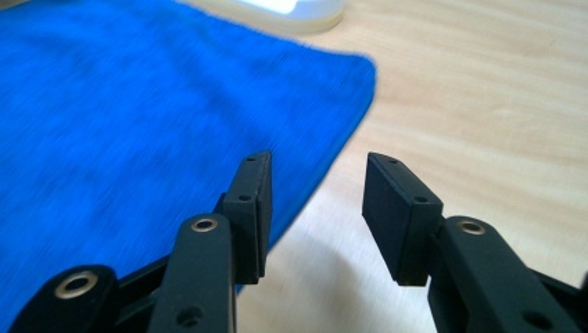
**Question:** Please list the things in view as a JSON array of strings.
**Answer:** ["gripper", "blue cloth", "pale wooden surface", "pale rounded object"]

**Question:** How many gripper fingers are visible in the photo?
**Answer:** Two gripper fingers are visible.

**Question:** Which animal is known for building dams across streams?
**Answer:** The beaver is known for building dams across streams.

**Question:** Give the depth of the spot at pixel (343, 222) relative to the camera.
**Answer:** 134 millimeters

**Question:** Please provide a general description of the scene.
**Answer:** A dark robotic gripper is open above a pale, wood-grained surface. A bright blue cloth covers the left side of the view, and part of a pale, rounded object appears at the top edge.

